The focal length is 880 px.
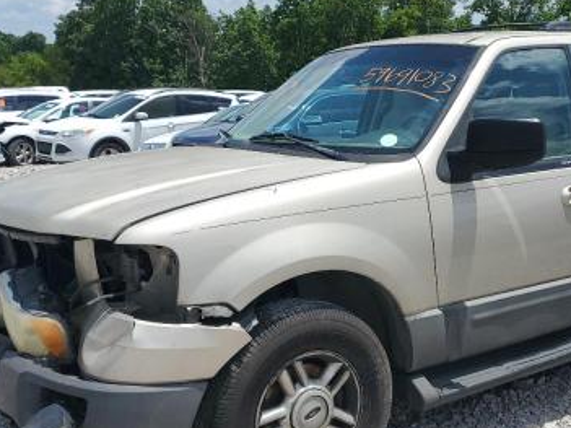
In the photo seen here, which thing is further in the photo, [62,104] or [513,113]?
[62,104]

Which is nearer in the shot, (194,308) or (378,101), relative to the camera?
(194,308)

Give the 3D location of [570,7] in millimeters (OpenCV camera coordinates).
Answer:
(23483, -17092, 71142)

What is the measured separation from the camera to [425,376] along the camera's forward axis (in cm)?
385

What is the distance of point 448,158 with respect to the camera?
3797 mm

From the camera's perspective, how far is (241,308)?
3.26m

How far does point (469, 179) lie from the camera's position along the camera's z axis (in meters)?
3.83

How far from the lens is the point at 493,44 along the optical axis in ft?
13.7

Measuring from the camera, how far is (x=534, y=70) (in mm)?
4269

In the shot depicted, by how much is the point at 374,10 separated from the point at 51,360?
225 feet

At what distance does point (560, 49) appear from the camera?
4.43 meters

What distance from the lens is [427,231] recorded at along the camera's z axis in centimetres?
370

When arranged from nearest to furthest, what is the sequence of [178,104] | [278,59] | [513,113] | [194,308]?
[194,308], [513,113], [178,104], [278,59]

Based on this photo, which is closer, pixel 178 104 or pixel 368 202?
pixel 368 202

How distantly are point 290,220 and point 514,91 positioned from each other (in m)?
1.46

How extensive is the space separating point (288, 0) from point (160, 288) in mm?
71279

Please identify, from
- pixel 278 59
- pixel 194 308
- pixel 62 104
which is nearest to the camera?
pixel 194 308

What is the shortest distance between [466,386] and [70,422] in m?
1.68

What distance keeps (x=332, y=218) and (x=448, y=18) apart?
68.4 m

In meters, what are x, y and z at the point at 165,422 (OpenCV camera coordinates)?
(-0.43, 0.74, 3.17)

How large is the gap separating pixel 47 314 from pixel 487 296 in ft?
6.21

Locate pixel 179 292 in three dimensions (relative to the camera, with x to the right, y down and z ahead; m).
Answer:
(-0.37, 0.28, 3.18)

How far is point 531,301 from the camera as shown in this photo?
4070mm
